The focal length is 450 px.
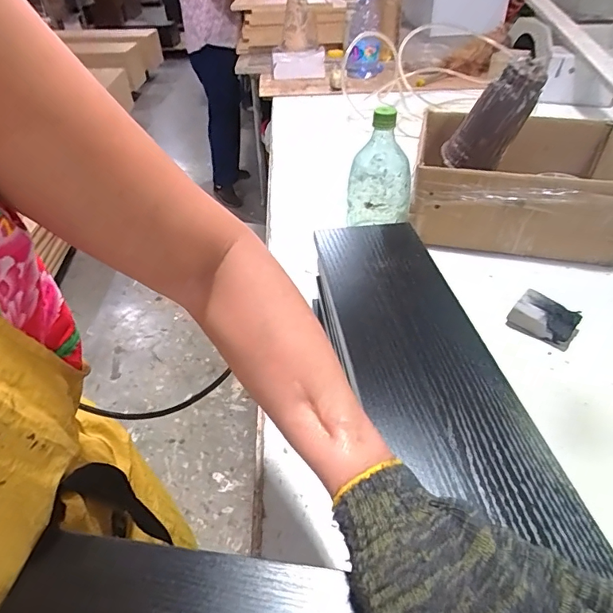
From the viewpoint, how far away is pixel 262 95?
1501mm

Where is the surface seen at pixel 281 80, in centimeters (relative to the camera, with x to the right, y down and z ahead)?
(-9.5, -85.5, 168.0)

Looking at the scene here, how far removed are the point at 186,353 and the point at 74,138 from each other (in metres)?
1.697

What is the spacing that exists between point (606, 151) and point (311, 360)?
75.3cm

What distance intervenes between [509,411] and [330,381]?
15.1 cm

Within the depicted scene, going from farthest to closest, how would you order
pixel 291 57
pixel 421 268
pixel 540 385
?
pixel 291 57 > pixel 540 385 > pixel 421 268

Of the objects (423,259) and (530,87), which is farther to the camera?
(530,87)

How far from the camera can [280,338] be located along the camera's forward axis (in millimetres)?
278

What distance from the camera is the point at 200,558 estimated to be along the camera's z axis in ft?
0.806

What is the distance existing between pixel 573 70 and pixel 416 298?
120.8 centimetres

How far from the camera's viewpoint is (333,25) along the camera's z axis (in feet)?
6.795

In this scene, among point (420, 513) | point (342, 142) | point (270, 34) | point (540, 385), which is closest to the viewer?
point (420, 513)

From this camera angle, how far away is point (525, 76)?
591mm

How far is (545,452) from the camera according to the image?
12.13 inches

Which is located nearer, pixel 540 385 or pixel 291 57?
pixel 540 385

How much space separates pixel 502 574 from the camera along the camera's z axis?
19.7 centimetres

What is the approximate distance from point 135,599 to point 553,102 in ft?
5.097

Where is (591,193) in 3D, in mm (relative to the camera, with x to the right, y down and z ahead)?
(385, -152, 600)

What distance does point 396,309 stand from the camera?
42.6 cm

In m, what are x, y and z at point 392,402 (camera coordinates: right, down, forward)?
(0.067, 0.075, 0.348)

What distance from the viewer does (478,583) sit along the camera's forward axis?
7.73 inches

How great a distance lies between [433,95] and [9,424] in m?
1.530

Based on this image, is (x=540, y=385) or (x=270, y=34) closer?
(x=540, y=385)
